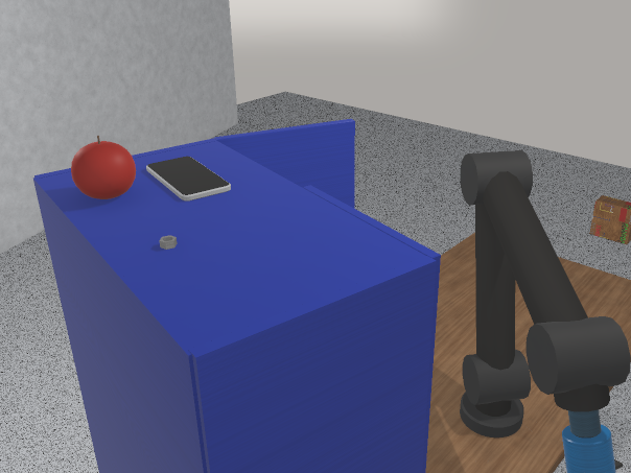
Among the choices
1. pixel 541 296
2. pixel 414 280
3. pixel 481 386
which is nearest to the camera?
pixel 414 280

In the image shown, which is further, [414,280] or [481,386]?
[481,386]

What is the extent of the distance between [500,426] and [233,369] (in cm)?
89.3

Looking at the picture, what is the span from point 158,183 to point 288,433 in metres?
0.409

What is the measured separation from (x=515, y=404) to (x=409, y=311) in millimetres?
788

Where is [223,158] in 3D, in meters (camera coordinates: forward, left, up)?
(0.978, 0.138, 0.117)

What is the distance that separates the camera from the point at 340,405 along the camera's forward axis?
0.675 metres

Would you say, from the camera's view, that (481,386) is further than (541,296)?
Yes

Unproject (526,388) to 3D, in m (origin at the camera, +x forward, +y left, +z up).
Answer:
(1.284, -0.419, -0.304)

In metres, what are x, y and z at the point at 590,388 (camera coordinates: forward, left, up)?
(0.891, -0.382, -0.212)

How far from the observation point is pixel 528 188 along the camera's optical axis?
1.202 m

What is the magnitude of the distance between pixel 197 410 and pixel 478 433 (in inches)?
35.42

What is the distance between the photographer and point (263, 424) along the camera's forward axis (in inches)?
24.39

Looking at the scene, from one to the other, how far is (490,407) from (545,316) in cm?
43.3

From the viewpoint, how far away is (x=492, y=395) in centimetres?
127.9

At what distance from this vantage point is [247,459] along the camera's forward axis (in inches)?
24.57

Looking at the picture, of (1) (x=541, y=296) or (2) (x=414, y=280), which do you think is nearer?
(2) (x=414, y=280)

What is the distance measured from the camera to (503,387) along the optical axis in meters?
1.276

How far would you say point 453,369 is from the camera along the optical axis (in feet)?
4.976

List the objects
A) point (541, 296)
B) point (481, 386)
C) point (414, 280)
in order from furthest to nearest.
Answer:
point (481, 386), point (541, 296), point (414, 280)

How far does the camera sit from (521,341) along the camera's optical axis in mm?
1602

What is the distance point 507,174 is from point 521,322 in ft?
2.062

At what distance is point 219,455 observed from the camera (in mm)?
601
